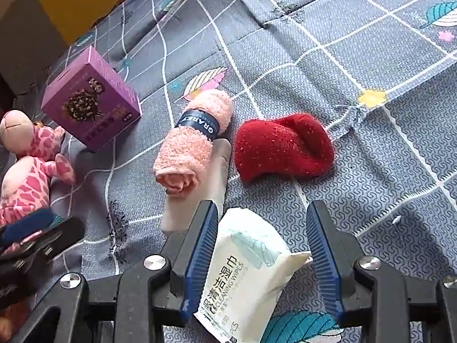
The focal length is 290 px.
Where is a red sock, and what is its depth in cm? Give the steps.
Position in the image: (281, 147)
Endpoints: (233, 151), (332, 143)
Apparent size = sqrt((332 - 233)**2 + (151 - 143)**2) = 99 px
Actual size ~ 8.3 cm
Distance from the camera = focal length * actual size / apparent size = 290 * 8.3 / 99 = 24.3 cm
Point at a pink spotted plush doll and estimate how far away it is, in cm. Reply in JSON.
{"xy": [28, 169], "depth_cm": 34.0}
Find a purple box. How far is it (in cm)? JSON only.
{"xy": [92, 97], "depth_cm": 33.6}
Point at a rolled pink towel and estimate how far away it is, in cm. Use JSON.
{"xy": [192, 142], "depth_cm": 24.2}
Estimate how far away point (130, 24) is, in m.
0.631
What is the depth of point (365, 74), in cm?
27.4
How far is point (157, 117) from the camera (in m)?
0.372
